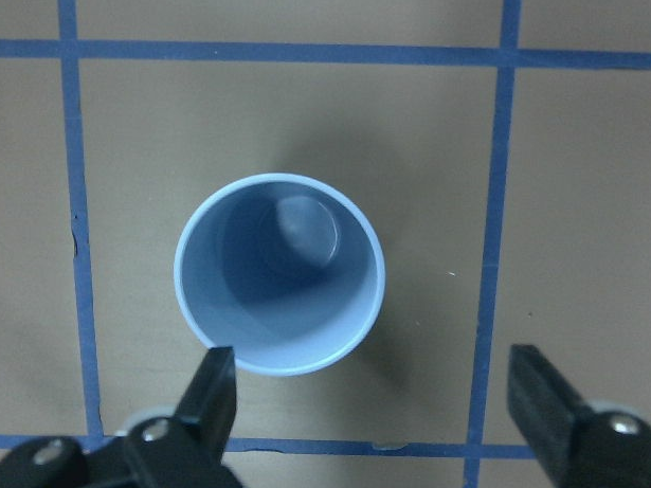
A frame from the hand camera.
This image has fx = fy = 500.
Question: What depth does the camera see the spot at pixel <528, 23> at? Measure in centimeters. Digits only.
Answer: 26.2

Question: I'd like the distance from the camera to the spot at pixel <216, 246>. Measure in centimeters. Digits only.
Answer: 22.8

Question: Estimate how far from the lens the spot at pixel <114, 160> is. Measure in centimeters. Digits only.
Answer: 28.2

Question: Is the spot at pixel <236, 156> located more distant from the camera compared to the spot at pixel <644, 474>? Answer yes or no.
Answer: Yes

